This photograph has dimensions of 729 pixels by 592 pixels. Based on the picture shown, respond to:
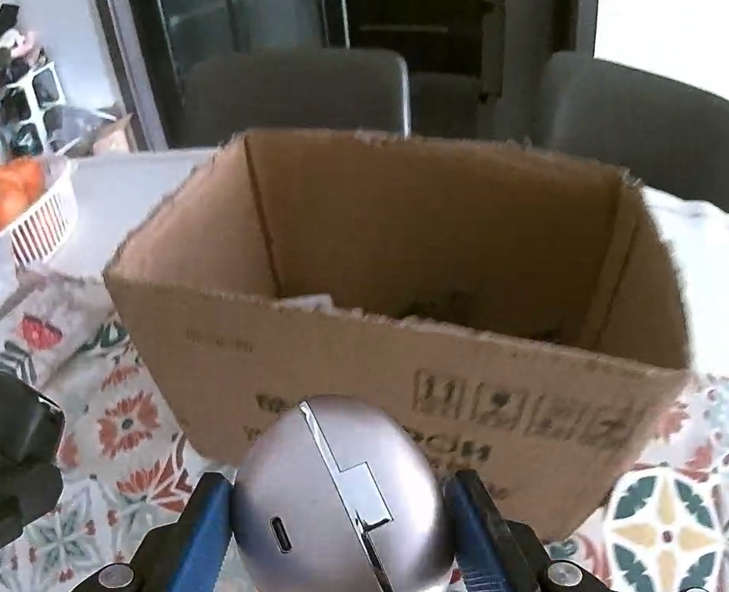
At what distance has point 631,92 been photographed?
621 mm

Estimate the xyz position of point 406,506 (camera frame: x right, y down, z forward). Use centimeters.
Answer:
(0.9, 4.5, 9.7)

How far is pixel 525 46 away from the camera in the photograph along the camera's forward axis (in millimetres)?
1342

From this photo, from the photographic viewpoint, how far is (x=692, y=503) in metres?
0.235

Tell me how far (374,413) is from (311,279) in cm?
23.8

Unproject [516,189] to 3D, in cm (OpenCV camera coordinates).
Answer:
(8.4, -6.1, 25.6)

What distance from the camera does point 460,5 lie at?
2.681 m

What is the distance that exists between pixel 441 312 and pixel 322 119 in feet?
1.372

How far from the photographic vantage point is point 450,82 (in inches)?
116.91

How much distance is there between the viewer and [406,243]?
0.302 meters

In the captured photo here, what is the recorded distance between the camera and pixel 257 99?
66.1 cm

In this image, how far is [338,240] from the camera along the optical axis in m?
0.316

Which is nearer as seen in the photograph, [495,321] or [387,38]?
[495,321]

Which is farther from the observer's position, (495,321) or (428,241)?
(495,321)

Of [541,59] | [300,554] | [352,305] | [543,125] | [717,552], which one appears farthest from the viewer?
[541,59]

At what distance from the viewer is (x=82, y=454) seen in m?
0.288

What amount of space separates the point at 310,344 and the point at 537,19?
1.522 metres

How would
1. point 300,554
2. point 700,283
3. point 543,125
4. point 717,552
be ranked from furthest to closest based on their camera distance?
point 543,125 > point 700,283 > point 717,552 > point 300,554

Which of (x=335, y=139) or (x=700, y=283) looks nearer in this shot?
(x=335, y=139)

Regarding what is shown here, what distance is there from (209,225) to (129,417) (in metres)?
0.159

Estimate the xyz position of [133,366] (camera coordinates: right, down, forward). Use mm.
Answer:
(-183, 53, 349)

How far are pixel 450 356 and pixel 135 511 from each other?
23.1 centimetres

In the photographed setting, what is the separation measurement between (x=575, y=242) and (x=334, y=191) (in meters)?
0.147
